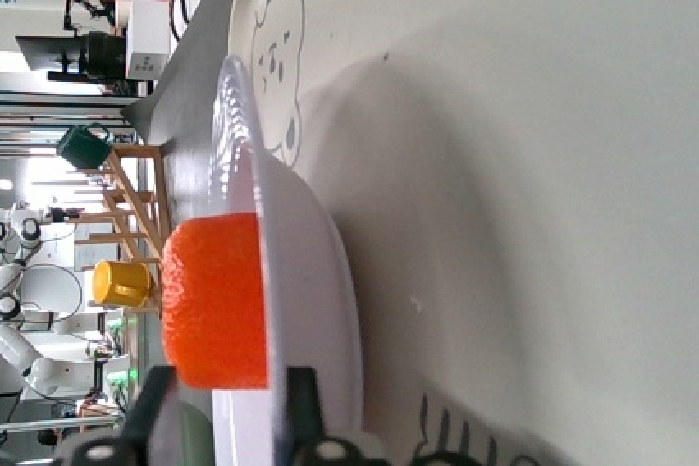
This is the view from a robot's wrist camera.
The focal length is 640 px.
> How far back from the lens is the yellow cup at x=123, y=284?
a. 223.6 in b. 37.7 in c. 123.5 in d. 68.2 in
b
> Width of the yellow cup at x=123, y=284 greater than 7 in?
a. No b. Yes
a
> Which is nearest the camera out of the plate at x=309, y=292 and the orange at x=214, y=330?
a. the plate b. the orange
a
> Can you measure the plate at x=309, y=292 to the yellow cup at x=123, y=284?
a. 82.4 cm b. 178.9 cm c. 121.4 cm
a
